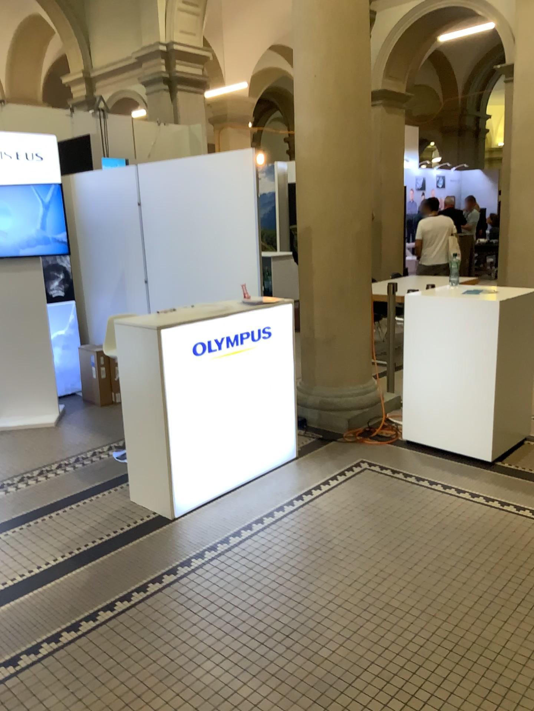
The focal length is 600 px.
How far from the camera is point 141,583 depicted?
252 centimetres

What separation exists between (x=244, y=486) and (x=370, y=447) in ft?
3.23

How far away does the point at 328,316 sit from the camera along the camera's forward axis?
169 inches

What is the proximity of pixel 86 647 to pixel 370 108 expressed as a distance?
364 cm

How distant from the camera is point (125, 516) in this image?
311 cm

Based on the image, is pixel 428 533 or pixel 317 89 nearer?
pixel 428 533

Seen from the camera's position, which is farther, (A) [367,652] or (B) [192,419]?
(B) [192,419]

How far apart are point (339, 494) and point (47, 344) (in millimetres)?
2706

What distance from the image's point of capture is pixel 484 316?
134 inches

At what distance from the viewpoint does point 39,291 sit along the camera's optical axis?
458 cm

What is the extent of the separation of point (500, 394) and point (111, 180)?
323 centimetres

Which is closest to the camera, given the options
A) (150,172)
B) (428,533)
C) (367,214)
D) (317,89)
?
(428,533)

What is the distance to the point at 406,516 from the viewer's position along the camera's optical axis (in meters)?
2.99

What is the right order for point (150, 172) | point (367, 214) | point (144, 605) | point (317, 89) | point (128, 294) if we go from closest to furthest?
point (144, 605) < point (317, 89) < point (367, 214) < point (150, 172) < point (128, 294)

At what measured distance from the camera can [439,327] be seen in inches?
144

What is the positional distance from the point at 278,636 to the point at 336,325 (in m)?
2.49

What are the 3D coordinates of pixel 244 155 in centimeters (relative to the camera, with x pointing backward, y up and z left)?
(-392, 130, 15)

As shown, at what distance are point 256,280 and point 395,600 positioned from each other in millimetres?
2315

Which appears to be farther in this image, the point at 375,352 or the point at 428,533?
the point at 375,352

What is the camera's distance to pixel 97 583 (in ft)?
8.32

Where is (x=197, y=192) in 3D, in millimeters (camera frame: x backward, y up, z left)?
(-4203, 1144, 499)

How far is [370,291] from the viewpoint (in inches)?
171

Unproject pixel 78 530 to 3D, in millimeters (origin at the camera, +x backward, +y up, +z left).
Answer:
(-2990, -891, 956)
